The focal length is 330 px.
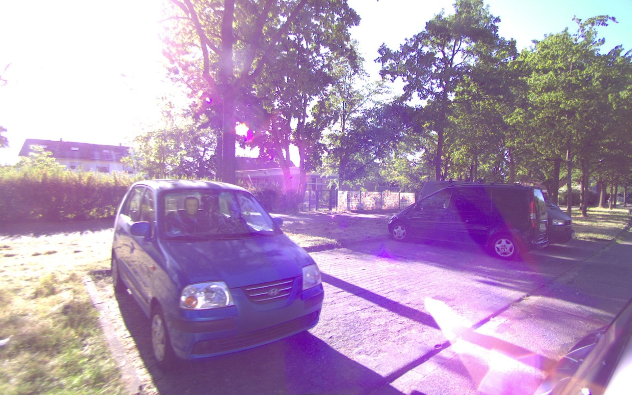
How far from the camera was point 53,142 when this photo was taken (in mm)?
57965

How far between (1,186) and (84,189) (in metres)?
2.44

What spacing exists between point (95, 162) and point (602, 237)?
67734 millimetres

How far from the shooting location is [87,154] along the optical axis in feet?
191

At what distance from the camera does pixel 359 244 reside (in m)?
9.07

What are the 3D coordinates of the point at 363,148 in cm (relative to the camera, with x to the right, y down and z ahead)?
(395, -331, 2507)

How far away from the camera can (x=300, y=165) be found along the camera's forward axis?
862 inches

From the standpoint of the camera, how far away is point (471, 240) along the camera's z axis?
8.54 metres

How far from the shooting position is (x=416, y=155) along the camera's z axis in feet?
100

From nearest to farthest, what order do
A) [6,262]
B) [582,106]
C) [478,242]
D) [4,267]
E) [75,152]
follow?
1. [4,267]
2. [6,262]
3. [478,242]
4. [582,106]
5. [75,152]

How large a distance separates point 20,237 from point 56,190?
14.0 feet

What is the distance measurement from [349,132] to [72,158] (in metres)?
54.4

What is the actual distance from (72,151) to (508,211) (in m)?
68.3

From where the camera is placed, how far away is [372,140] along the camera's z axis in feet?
77.3

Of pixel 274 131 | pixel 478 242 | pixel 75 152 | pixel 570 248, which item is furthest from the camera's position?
pixel 75 152

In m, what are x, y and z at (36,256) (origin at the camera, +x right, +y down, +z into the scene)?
(-5.00, 1.09, 5.93)

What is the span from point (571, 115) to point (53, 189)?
2345 cm

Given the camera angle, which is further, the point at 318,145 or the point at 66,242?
the point at 318,145

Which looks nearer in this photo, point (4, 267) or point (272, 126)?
point (4, 267)

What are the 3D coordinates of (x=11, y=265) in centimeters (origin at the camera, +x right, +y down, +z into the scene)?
(-479, 109, 520)

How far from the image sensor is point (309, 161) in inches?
897

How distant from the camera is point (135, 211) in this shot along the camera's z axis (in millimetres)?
4536

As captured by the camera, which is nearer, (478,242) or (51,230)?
(478,242)
